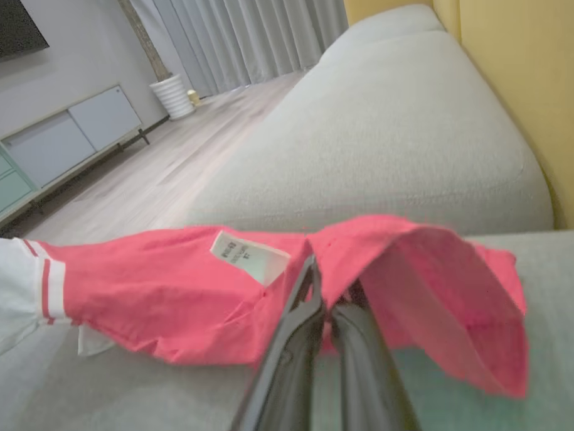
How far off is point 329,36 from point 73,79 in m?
2.351

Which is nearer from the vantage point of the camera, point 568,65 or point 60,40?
point 568,65

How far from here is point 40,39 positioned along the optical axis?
245.4 cm

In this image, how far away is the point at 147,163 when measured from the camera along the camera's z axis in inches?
92.51

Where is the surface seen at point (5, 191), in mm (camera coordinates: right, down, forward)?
(-1592, -134, 1903)

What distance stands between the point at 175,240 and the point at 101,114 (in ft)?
8.747

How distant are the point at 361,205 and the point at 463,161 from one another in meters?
0.142

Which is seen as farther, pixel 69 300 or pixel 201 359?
pixel 69 300

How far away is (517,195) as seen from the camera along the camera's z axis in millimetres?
341

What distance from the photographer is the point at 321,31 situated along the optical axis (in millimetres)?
3291

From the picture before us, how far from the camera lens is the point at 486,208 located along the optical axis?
34.5cm

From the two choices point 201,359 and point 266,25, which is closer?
point 201,359

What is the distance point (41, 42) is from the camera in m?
2.458

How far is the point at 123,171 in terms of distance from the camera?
2395 mm

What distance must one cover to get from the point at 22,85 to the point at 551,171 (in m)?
3.114

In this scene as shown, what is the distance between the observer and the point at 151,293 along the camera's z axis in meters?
0.223

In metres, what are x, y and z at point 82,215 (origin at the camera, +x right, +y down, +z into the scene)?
(-1.163, 0.006, 1.896)
